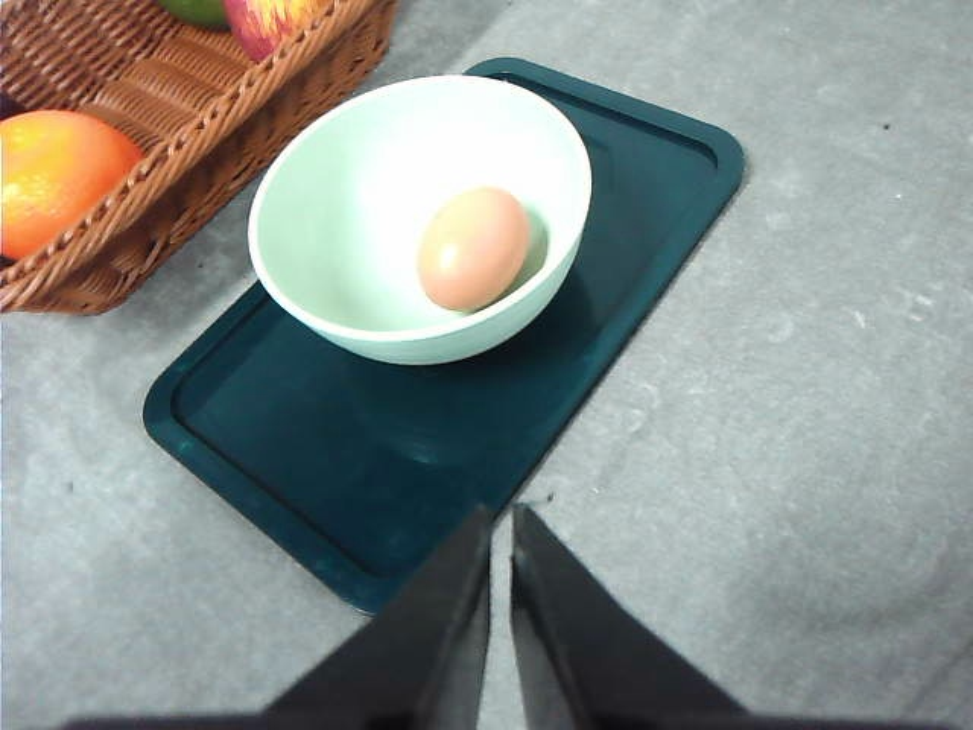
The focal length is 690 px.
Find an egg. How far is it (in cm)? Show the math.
Position in the image: (473, 248)
Edges: (430, 300), (517, 198)
Span in the image = sqrt((517 - 430)^2 + (300 - 198)^2) = 134 px
Physical span: about 5.5 cm
Depth = focal length * physical span / span in the image = 690 * 5.5 / 134 = 28.3 cm
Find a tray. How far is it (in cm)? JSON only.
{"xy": [367, 473], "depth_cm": 27.5}
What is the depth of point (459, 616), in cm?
8.5
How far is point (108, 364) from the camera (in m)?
0.33
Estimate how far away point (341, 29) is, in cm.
32.8
